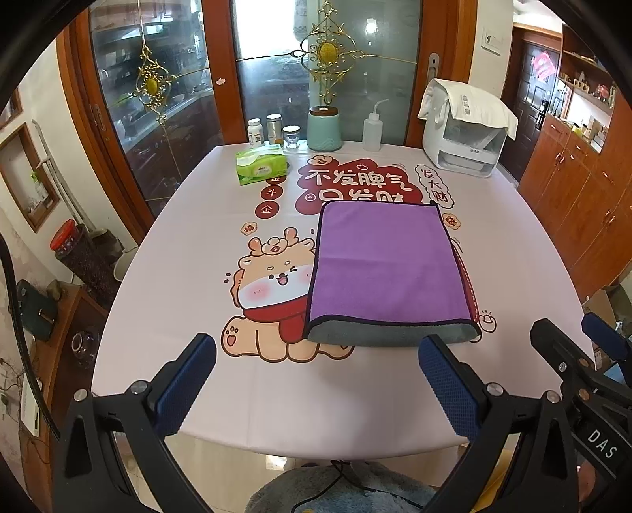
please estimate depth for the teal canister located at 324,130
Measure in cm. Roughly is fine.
66 cm
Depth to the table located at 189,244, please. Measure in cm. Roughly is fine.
48 cm
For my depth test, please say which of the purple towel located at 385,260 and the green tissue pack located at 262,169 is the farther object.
the green tissue pack
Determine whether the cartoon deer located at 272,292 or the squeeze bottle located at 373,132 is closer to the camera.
the cartoon deer
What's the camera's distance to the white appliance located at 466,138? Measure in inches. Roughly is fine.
23 in
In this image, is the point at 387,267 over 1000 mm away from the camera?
no
